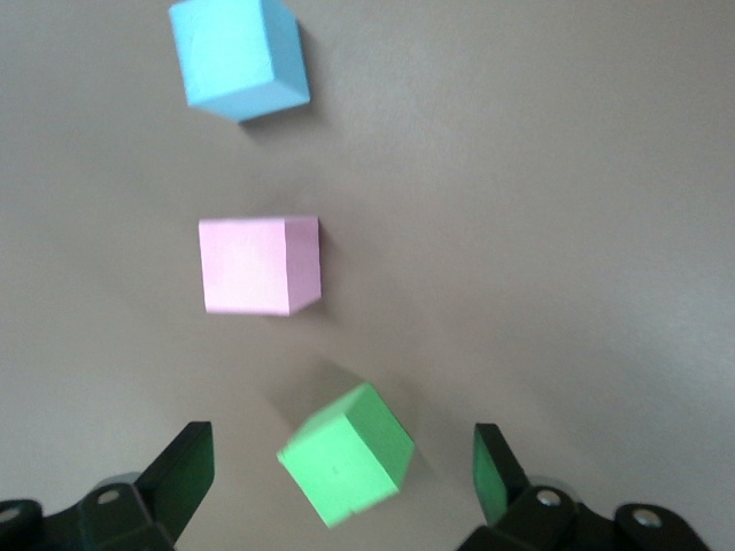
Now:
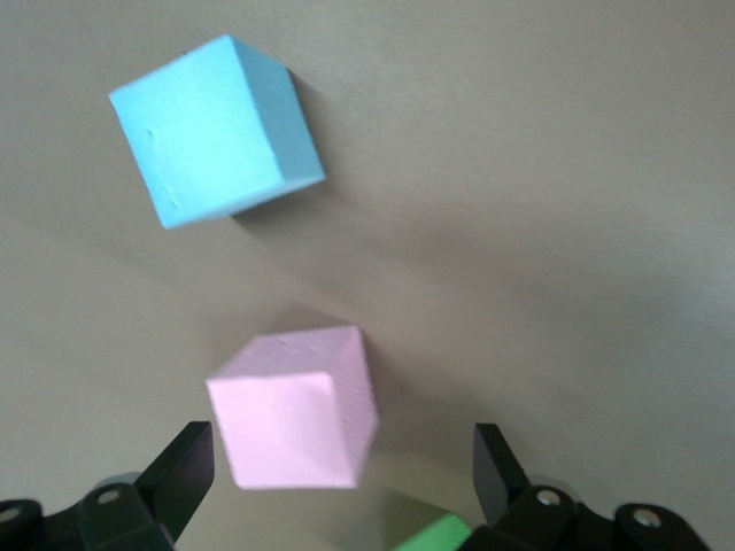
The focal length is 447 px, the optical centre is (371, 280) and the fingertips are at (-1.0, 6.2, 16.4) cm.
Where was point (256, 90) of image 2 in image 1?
[267, 20]
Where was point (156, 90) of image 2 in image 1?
[201, 9]
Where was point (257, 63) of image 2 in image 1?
[273, 6]
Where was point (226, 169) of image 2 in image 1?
[238, 66]
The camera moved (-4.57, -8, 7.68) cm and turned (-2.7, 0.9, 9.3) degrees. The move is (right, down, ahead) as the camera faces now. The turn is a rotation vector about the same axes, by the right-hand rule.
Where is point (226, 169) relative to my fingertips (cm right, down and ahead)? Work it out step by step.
Match in image 1: (238, 66)
Lens distortion: small
With the camera's turn undone = (238, 66) rotated by (2.7, -0.9, -9.3) degrees = (192, 64)
Shift in y = 64 - 169 = -105 px
Pixels from centre = 64 - 280 = -216 px
Depth = (focal length × move down - pixels from centre × move ahead) / shift = (447 × (-8) - (-216) × 7.68) / (-105) = (-3576 - (-1658.88)) / (-105) = -1917.12 / (-105) = 18.3 cm
Right of the camera = (x - centre x) × depth / focal length = (226 - 371) × 18.3 / 447 = -5.9 cm
Down from the camera = (y - centre y) × depth / focal length = (169 - 280) × 18.3 / 447 = -4.5 cm
From the fingertips = (right, down, depth) - fingertips = (-5.9, -4.5, 18.3) - (-1.0, 6.2, 16.4) = (-4.9, -10.7, 1.9) cm
Between the fingers? no
